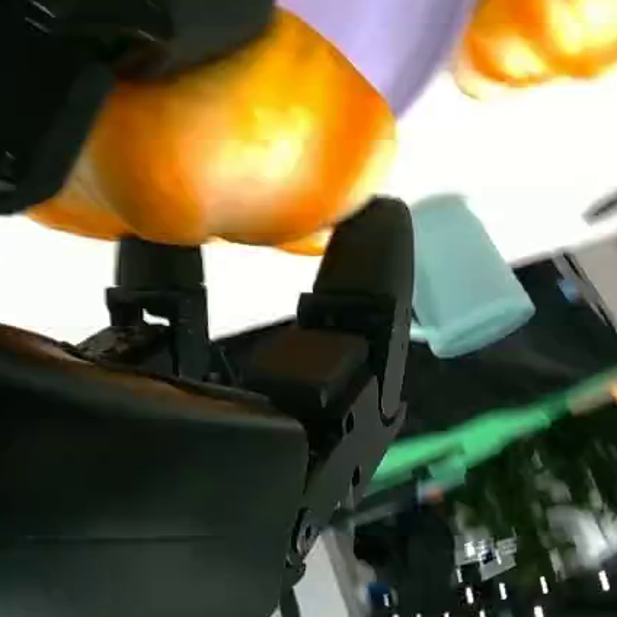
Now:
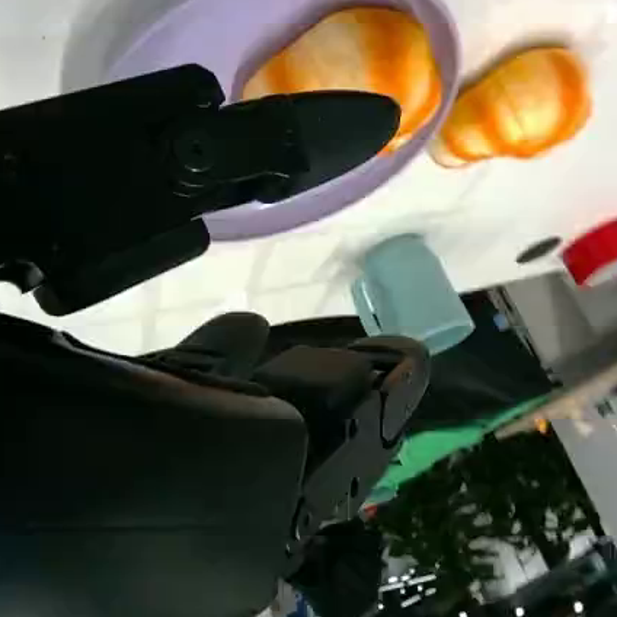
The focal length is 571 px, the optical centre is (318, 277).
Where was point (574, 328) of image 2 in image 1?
out of view
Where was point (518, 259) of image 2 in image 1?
[586, 216]
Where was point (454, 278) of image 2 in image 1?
[502, 249]
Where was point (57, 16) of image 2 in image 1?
out of view
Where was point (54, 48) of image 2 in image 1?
out of view
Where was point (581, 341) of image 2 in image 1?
out of view
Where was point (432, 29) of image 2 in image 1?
out of view
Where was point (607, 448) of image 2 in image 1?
out of view
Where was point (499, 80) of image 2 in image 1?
out of view
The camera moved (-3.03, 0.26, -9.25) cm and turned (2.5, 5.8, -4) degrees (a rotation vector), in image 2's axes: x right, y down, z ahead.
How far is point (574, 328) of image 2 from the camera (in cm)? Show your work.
In image 1: out of view, so can't triangulate
Depth by eye ≈ 187.4 cm
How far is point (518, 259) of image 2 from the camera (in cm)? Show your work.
In image 1: (586, 216)
Lens distortion: small
Corrected for the turn = (586, 216) rotated by (-2.5, -5.8, 4) degrees = (520, 259)
Disparity in x = 520 - 518 = 2 px, too small to triangulate
Depth by eye ≈ 67.7 cm
